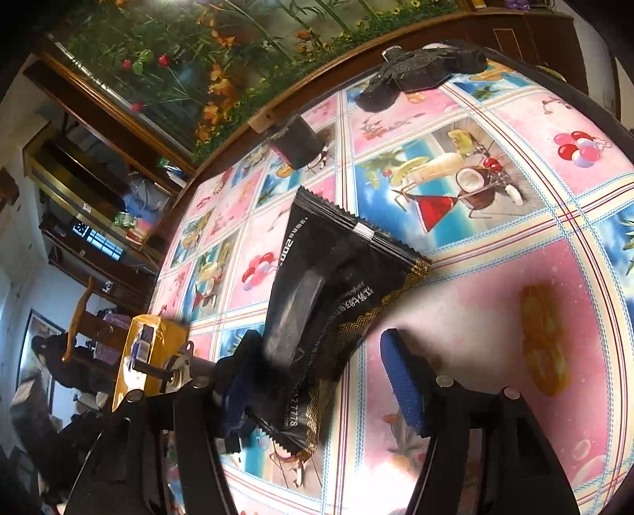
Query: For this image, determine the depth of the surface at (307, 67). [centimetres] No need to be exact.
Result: The surface at (307, 67) sits about 85 centimetres away.
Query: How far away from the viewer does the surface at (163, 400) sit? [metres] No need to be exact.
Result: About 0.07 metres from the camera.
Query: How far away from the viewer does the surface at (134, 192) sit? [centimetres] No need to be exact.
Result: I'd say 132 centimetres.
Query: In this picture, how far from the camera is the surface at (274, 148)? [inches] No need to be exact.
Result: 11 inches from the camera.
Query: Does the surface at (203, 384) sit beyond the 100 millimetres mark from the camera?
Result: No
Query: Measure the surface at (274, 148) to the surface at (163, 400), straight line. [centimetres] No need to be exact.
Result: Close to 29 centimetres.
